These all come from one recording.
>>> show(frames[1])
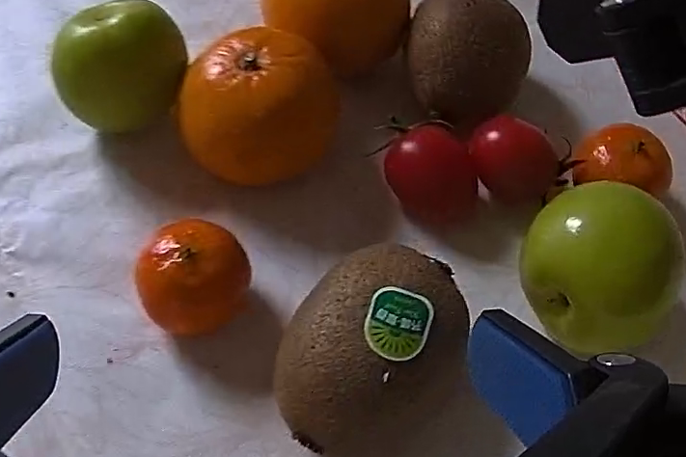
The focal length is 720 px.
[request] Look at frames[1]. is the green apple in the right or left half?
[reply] right
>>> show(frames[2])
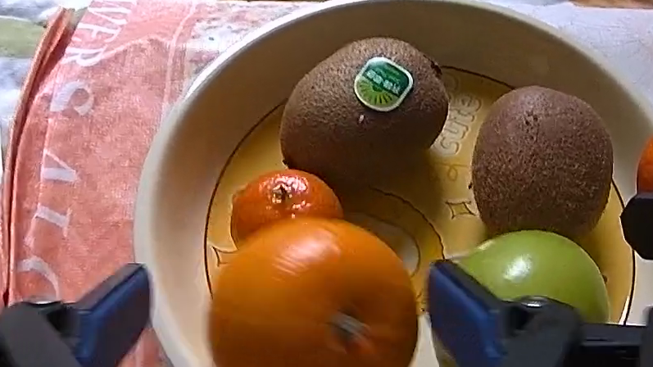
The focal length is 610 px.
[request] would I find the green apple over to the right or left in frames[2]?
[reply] right
